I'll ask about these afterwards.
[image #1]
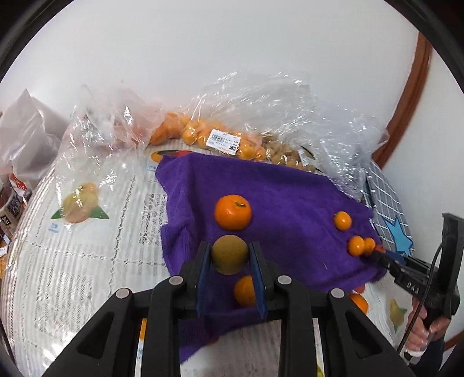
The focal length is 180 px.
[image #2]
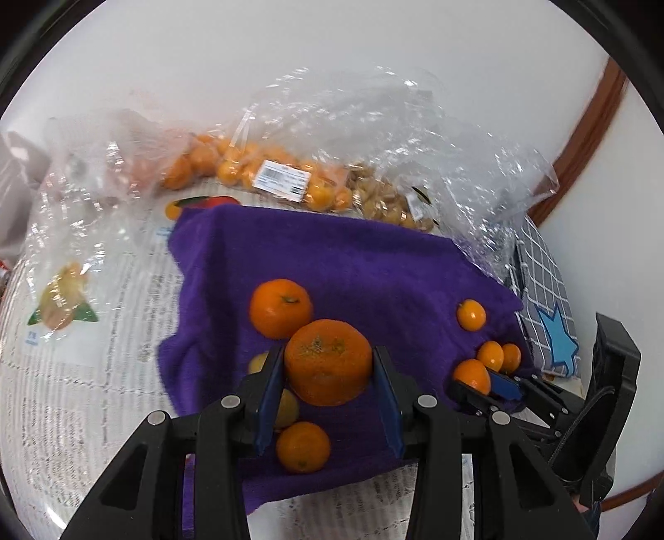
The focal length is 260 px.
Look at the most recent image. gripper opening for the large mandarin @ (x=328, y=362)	38 mm.
